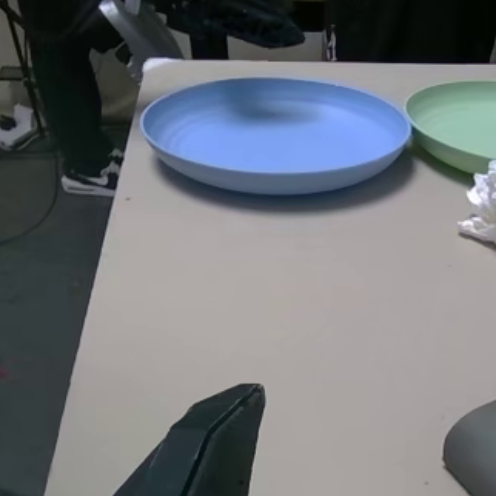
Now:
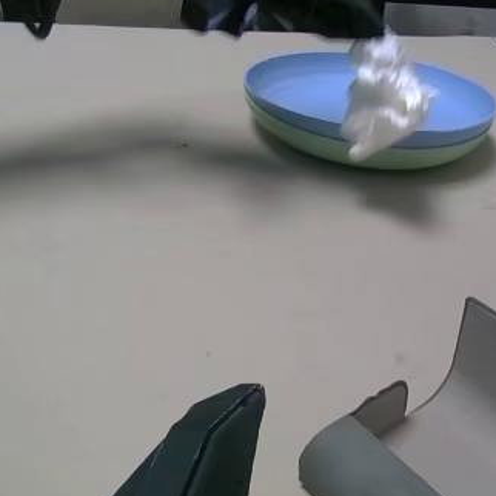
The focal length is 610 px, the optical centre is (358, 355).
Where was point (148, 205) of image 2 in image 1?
[312, 214]
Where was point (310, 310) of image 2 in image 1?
[458, 312]
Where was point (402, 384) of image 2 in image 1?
out of view
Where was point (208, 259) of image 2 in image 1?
[364, 262]
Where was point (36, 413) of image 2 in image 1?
[212, 381]
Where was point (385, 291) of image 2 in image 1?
out of view
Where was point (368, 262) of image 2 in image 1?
out of view
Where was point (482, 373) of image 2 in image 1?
out of view
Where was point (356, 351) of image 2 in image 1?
out of view
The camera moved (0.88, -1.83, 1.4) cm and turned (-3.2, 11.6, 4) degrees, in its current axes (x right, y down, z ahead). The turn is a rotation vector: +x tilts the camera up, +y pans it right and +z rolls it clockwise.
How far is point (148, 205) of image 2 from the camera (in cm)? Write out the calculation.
In image 1: (312, 214)
Lens distortion: small
Without the rotation = (312, 214) rotated by (3.2, -11.6, -4) degrees = (171, 179)
Parallax in y = 179 − 205 = -26 px
Pixels from centre = 179 − 355 = -176 px
Depth = (focal length × move down − pixels from centre × move ahead) ÷ parallax = (610 × (-1.83) − (-176) × 1.4) ÷ (-26) = (-1116.3 − (-246.4)) ÷ (-26) = -869.9 ÷ (-26) = 33.5 cm
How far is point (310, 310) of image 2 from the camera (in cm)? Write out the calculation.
In image 1: (458, 312)
Lens distortion: small
Without the rotation = (458, 312) rotated by (3.2, -11.6, -4) degrees = (329, 276)
Parallax in y = 276 − 310 = -34 px
Pixels from centre = 276 − 355 = -79 px
Depth = (focal length × move down − pixels from centre × move ahead) ÷ parallax = (610 × (-1.83) − (-79) × 1.4) ÷ (-34) = (-1116.3 − (-110.6)) ÷ (-34) = -1005.7 ÷ (-34) = 29.6 cm
